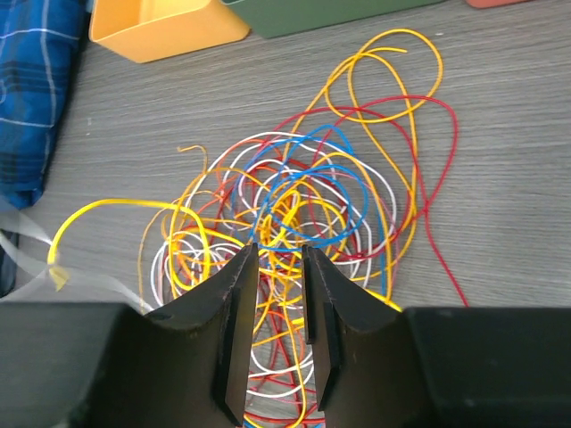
### Which of the yellow tray seen at (x=144, y=30) or the green tray seen at (x=272, y=18) is nearest the gripper's fingertips? Answer in a sentence.
The green tray is the closer one.

